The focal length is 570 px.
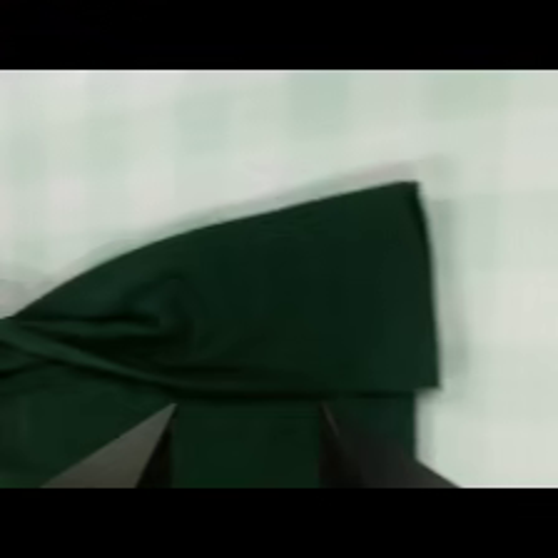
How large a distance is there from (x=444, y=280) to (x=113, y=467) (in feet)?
0.75

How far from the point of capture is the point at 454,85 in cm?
30.3

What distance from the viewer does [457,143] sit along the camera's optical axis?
0.30 meters

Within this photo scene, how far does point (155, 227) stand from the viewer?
40.6 centimetres

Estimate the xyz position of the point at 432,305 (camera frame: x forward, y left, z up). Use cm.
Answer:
(31.2, -10.4, 0.3)

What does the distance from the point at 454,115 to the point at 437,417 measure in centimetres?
16.4

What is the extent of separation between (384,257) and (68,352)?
213mm

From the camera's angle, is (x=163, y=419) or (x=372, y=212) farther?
(x=372, y=212)

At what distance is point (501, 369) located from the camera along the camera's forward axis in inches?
11.87

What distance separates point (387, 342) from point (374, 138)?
0.12 m

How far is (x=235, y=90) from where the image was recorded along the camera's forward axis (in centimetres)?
36.7

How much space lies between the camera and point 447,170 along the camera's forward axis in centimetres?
30.7

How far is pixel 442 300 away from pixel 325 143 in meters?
0.12

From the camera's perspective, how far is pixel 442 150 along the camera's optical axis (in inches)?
12.10

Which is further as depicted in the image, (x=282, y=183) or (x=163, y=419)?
(x=282, y=183)

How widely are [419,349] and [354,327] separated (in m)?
0.04

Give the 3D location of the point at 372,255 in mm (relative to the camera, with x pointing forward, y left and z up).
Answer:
(321, -73, 31)

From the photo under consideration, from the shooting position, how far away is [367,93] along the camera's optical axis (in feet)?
1.07

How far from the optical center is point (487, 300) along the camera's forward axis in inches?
11.88

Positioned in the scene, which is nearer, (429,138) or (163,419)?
(163,419)

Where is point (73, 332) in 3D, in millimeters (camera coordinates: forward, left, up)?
(379, 112, -15)
